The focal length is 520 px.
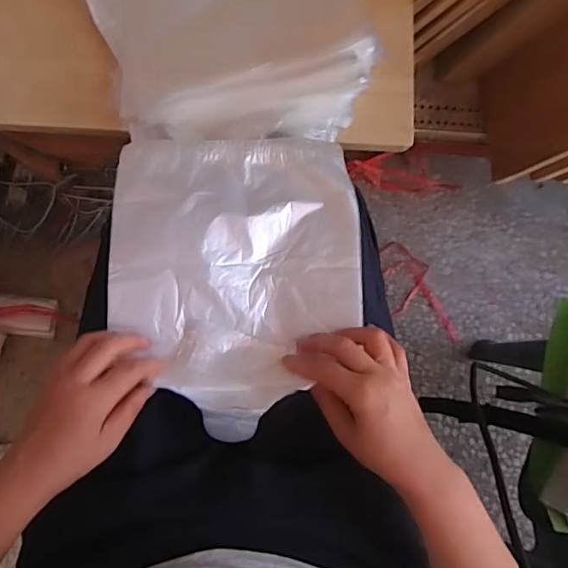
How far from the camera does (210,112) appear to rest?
0.514m

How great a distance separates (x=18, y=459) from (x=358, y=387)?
26.2 centimetres

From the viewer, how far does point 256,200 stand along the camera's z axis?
0.495 meters

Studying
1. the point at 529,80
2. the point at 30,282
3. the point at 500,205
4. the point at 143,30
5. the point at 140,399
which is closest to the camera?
the point at 140,399

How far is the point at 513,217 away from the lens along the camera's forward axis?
3.318 ft

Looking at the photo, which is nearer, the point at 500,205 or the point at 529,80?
the point at 529,80

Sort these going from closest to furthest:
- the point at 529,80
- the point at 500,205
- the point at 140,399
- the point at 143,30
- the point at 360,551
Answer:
the point at 140,399, the point at 360,551, the point at 143,30, the point at 529,80, the point at 500,205

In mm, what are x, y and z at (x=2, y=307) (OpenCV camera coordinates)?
(-486, 40, 843)

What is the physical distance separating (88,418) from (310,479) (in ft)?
0.693

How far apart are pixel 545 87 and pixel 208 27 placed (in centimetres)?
47.0

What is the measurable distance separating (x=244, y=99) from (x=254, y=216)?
0.406 feet

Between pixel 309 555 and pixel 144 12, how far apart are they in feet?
1.876

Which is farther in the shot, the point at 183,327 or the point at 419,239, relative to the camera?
the point at 419,239

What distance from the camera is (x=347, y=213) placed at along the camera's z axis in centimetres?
49.0

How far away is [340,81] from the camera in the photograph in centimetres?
51.3

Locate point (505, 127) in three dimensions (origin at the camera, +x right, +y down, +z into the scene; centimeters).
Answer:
(32.2, -23.0, 79.3)

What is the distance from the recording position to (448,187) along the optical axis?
100.7 cm

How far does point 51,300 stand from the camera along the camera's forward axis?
89.8 cm

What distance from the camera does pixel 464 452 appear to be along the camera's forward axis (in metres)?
0.920

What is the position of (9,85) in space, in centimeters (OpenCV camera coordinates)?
(-31.8, -23.0, 56.7)

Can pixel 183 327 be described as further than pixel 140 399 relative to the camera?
Yes

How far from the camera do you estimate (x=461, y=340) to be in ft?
3.139

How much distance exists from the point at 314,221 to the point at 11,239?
671 millimetres
